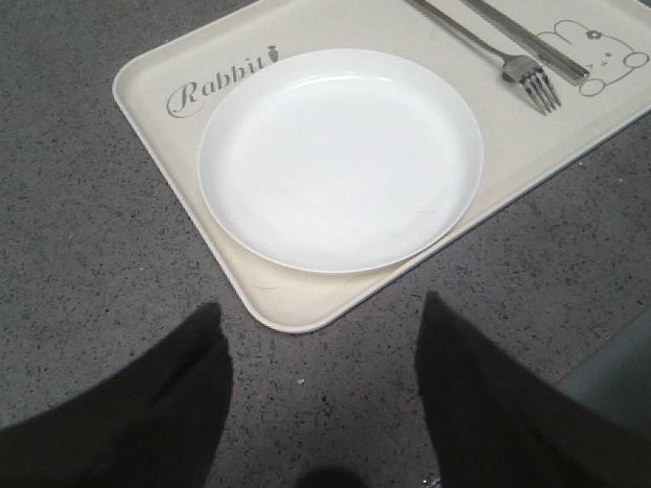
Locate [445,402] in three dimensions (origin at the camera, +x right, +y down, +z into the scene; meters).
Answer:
(0.024, 0.032, 0.104)

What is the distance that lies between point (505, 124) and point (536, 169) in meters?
0.042

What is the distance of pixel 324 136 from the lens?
359 mm

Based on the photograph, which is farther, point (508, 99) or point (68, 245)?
point (508, 99)

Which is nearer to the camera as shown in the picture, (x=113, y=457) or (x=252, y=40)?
(x=113, y=457)

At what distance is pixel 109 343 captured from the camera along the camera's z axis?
299mm

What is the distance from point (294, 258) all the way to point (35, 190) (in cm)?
19.4

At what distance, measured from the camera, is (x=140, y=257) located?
325 mm

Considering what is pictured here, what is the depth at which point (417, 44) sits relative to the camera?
403 millimetres

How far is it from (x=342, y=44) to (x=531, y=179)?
0.186 metres

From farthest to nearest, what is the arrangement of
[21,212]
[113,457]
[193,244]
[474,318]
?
[21,212] > [193,244] > [474,318] > [113,457]

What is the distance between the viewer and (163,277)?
31.7 centimetres

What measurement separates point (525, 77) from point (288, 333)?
0.794 ft

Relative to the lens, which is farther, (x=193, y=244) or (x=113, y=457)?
(x=193, y=244)

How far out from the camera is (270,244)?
0.317 meters

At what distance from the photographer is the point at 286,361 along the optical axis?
0.286m

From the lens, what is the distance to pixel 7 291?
32.0 centimetres

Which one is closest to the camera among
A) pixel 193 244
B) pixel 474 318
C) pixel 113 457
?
pixel 113 457

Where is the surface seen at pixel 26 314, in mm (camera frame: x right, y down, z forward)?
(-179, 42, 312)

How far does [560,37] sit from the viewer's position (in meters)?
0.394

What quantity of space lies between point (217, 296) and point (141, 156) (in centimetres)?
13.0

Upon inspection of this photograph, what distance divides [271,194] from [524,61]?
20.6cm

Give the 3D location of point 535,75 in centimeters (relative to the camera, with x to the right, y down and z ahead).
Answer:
(14.9, -11.9, 36.0)
